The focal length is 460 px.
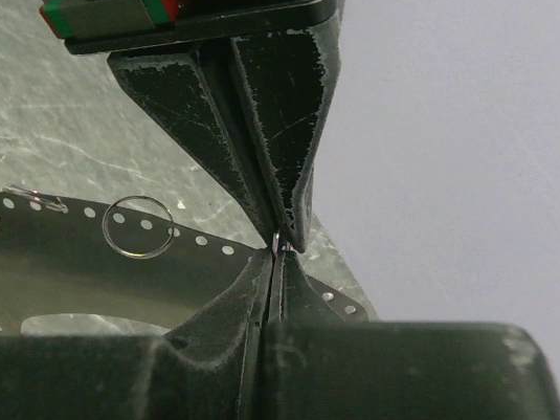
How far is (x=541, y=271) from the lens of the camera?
1.939ft

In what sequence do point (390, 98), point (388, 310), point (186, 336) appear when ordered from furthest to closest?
point (388, 310)
point (390, 98)
point (186, 336)

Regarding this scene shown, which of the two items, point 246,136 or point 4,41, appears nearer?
point 246,136

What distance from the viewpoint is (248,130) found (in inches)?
4.35

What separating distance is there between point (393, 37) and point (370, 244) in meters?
0.31

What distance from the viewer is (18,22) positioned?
487 millimetres

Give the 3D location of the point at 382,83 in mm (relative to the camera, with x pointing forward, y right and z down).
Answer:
(665, 152, -188)

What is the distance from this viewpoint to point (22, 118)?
1.395 feet

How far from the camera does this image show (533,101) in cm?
57.0

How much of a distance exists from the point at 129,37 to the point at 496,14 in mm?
618

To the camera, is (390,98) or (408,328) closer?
(408,328)

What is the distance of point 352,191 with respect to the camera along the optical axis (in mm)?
709

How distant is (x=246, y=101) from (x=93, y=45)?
0.03 metres

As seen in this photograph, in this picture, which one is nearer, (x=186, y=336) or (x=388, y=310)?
(x=186, y=336)

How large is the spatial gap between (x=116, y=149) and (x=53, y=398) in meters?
0.49

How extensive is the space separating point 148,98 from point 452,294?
24.96 inches

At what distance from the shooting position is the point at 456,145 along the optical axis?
62.4 centimetres

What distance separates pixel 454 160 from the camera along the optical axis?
2.060 ft

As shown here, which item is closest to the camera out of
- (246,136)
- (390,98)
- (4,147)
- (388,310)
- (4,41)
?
(246,136)

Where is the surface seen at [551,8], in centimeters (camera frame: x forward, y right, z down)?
(54.6, 33.8, -25.0)

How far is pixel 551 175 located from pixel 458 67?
187mm

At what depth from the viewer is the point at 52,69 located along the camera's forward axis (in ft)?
1.60

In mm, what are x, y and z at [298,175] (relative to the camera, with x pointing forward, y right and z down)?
(119, 5, -9)
